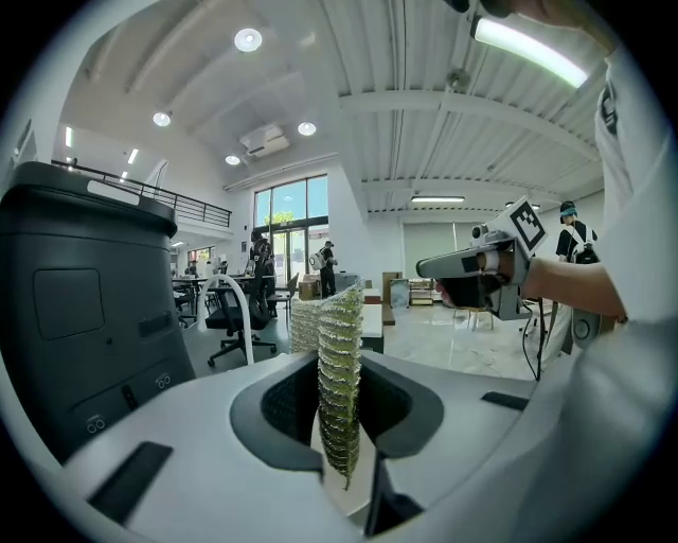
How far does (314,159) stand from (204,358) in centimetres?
549.6

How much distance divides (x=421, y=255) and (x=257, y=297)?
4532mm

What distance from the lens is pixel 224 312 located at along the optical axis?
1.084 meters

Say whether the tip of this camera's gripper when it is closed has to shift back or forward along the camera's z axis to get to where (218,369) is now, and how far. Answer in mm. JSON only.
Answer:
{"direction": "forward", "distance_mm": 965}

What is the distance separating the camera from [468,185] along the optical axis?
2470 mm

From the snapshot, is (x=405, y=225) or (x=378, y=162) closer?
(x=378, y=162)

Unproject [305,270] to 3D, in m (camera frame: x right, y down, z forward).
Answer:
(-0.994, -0.023, 5.491)

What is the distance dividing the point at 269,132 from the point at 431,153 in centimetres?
437.6

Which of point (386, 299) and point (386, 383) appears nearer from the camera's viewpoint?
point (386, 383)

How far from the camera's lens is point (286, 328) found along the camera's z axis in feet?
7.420

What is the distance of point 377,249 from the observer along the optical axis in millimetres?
4645

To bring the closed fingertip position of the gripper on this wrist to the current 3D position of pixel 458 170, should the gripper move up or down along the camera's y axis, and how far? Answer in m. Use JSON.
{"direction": "up", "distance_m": 1.895}

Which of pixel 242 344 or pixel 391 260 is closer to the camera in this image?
pixel 242 344

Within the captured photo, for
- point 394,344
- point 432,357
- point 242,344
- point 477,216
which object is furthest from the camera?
point 477,216

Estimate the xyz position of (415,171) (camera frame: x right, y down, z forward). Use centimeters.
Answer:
(148.1, -182.4, 243.6)

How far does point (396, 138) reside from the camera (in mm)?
1675

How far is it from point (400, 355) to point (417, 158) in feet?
9.590

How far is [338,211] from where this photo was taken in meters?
4.843

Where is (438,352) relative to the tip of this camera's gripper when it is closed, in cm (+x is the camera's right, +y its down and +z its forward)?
(135.4, 101.1, 163.9)

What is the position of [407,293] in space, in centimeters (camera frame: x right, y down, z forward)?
(194.2, 57.5, 400.2)

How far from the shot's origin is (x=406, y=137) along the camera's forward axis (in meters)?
1.636

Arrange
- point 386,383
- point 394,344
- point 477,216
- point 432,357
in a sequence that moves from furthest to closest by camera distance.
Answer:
point 477,216 → point 394,344 → point 432,357 → point 386,383

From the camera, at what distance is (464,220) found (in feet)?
13.202

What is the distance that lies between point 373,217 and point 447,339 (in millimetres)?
3772

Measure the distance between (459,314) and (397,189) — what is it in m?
3.088

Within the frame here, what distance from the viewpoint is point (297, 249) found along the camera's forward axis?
5526 millimetres

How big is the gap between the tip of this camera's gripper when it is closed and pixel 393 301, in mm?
4353
